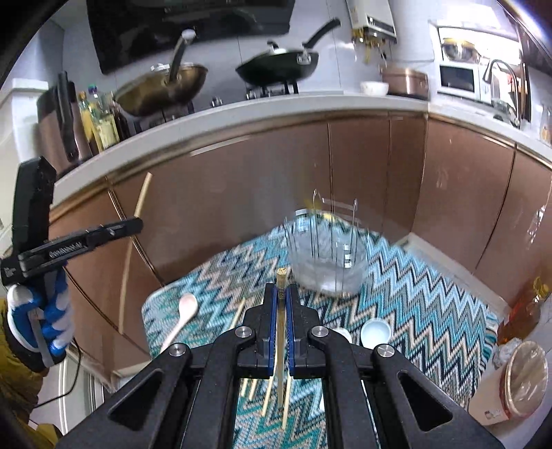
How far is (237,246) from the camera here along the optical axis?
1.793ft

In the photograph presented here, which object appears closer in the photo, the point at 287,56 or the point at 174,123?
the point at 174,123

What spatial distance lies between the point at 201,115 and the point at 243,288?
0.373 meters

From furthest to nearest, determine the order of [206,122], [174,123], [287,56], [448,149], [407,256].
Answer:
[448,149] > [287,56] > [407,256] > [206,122] > [174,123]

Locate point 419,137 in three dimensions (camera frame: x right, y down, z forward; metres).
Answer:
(0.611, -0.432, 0.720)

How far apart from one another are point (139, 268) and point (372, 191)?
2.631ft

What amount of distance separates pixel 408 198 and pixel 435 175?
0.186 metres

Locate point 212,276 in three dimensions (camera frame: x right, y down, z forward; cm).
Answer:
(-15.8, 9.6, 46.9)

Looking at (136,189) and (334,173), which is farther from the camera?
(334,173)

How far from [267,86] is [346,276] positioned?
71.6 centimetres

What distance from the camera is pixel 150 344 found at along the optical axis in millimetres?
327

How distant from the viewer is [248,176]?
0.494 meters

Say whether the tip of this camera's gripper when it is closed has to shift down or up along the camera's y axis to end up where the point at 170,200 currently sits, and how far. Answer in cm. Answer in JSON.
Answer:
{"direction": "up", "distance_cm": 11.4}

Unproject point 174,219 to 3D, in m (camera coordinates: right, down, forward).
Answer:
(-0.249, -0.037, 0.456)

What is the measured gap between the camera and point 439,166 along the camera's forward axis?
2.436 ft

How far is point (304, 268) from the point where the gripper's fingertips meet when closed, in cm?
25.7

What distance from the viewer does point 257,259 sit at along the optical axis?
49.9 centimetres

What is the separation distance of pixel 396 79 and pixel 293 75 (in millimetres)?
827

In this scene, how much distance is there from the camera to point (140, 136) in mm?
326

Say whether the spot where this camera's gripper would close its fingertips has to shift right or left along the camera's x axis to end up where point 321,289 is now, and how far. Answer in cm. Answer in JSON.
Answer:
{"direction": "right", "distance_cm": 7.5}

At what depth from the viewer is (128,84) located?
0.365 meters

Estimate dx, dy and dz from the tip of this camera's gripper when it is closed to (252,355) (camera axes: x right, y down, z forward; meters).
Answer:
(-0.012, 0.007, -0.061)

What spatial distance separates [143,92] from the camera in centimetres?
40.5

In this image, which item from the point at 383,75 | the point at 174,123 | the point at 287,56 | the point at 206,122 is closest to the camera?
the point at 174,123

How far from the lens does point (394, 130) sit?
638 millimetres

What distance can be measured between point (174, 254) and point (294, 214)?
13.88 inches
